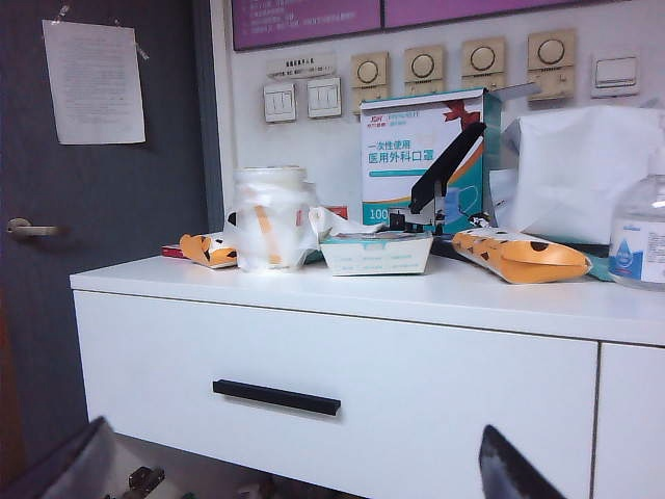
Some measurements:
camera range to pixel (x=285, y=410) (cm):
50.5
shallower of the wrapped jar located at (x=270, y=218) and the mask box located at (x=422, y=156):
wrapped jar
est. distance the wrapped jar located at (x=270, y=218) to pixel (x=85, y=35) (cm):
92.4
